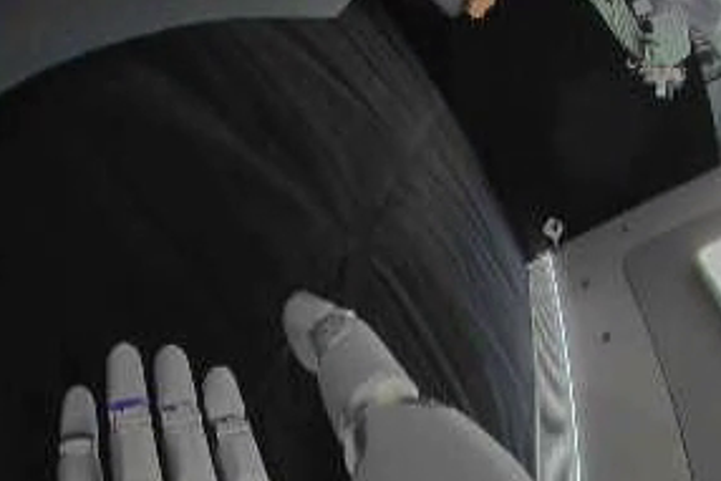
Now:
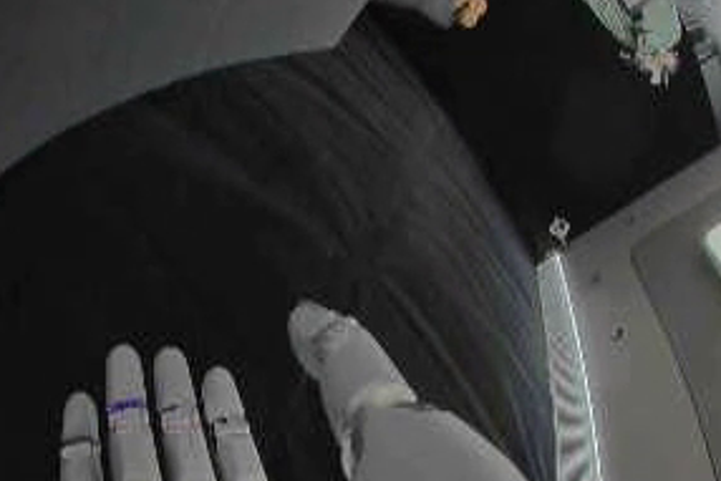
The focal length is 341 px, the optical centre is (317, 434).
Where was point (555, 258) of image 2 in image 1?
[547, 258]
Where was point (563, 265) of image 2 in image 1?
[554, 266]
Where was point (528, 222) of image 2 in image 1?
[522, 220]
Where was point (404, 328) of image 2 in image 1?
[391, 310]
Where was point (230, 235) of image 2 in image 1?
[218, 200]
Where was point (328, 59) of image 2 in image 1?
[326, 28]
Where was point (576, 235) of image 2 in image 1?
[569, 237]
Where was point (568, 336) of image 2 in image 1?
[555, 336]
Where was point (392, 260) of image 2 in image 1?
[382, 241]
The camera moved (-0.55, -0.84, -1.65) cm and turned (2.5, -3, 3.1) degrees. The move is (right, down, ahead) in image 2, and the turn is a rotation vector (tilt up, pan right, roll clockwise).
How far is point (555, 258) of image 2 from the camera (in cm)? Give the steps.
In image 1: (547, 258)
Lens distortion: too large to triangulate
Depth ~ 240.6 cm
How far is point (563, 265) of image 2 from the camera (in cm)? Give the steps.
In image 1: (554, 266)
Lens distortion: too large to triangulate
Depth ~ 233.3 cm
